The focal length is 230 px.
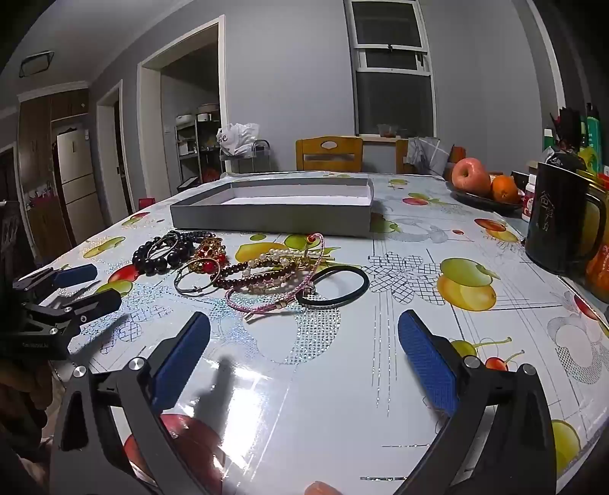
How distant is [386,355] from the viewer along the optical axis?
4.46 inches

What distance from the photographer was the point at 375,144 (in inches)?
51.41

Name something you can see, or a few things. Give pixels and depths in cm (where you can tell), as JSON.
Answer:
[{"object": "apple", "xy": [469, 177], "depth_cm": 36.2}, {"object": "orange", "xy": [504, 188]}, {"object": "black mug", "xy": [563, 217]}]

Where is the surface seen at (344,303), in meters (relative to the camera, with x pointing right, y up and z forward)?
(0.030, -0.037, 0.158)

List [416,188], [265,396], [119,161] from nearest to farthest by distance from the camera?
[265,396]
[416,188]
[119,161]

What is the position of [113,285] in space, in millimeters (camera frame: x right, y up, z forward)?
(-197, -37, 186)

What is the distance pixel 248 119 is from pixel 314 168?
2.079 ft

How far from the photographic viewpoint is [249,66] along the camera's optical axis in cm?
125.9

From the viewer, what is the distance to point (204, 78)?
7.780 ft

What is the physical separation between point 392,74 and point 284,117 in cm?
79.7

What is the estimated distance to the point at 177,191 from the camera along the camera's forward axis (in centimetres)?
247.4

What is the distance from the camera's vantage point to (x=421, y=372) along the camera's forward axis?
3.23 inches

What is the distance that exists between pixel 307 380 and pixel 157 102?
2.907 metres

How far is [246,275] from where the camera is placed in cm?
18.8

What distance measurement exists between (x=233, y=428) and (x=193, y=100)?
10.907ft

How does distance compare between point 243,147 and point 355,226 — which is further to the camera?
point 243,147

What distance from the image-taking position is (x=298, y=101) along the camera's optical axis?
1.309 m

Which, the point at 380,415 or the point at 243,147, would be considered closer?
the point at 380,415
